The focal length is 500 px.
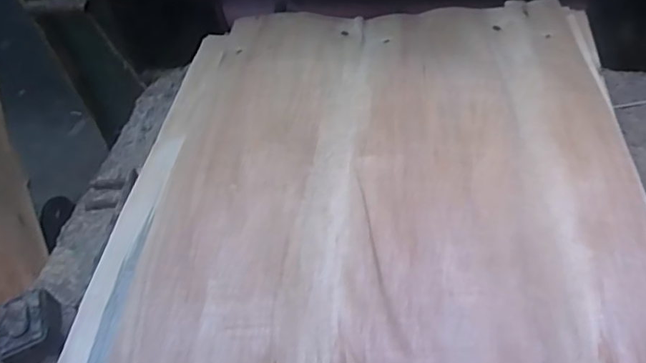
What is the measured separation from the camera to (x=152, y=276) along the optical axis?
765mm

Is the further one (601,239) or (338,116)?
(338,116)

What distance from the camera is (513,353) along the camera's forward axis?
598mm

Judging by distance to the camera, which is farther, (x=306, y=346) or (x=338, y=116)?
(x=338, y=116)

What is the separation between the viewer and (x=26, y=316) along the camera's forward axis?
792mm

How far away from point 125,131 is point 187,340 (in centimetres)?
63.4

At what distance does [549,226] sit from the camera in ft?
2.36

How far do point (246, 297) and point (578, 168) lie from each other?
55.7cm

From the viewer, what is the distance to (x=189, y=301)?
72.8 cm

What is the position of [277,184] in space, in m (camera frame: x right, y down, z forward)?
(-0.073, 0.006, 0.841)

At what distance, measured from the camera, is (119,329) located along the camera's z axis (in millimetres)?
728

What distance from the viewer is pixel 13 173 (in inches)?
62.93

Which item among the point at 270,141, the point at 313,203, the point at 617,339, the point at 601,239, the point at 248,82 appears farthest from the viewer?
the point at 248,82

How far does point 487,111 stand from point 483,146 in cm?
10.0

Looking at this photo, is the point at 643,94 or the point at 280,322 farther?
the point at 643,94

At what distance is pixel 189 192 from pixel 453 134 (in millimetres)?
455

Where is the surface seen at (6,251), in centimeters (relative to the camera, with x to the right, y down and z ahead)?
(-92.5, 21.0, 155.8)

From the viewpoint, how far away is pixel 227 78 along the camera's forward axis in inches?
42.58

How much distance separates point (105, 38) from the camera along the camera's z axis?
1264mm

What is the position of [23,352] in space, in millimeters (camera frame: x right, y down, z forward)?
(-439, 254, 771)

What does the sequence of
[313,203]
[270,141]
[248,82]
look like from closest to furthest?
[313,203] → [270,141] → [248,82]

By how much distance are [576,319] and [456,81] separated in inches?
20.02

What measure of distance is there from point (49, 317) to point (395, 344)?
547 millimetres
